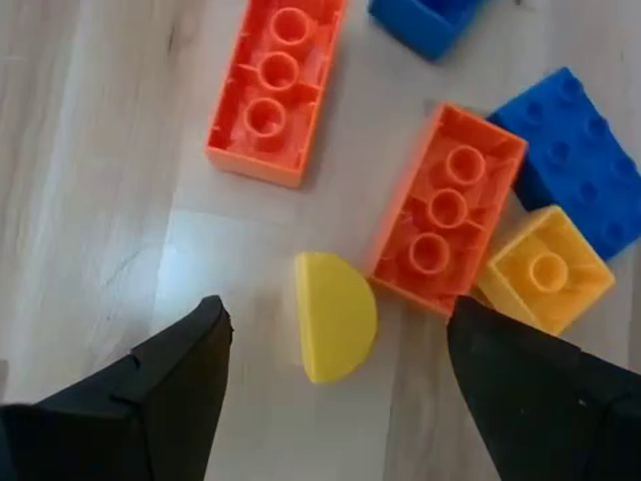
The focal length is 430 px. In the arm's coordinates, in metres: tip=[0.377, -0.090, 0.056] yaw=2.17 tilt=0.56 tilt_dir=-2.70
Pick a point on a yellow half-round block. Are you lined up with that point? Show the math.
Yellow half-round block: pixel (333, 317)
Spot straight below the gripper: (328, 321)
Offset right in the picture ≈ 0.002 m
Offset up in the picture ≈ 0.001 m
Picture right, in the arm's axes = (cos(yaw), sin(yaw)) = (cos(2.17), sin(2.17)) = (-0.564, 0.826)
Picture up, in the arm's axes = (-sin(yaw), cos(yaw)) = (-0.826, -0.564)
Move = offset right · picture right + offset up · picture up = 0.002 · (-0.564, 0.826) + 0.001 · (-0.826, -0.564) = (-0.002, 0.001) m
New position = tip + move = (0.377, -0.090) + (-0.002, 0.001) = (0.375, -0.089) m
Distance to move = √((-0.002)² + 0.001²) = 0.002 m
Lined up (within 0.02 m)? 0.002 < 0.02, so yes
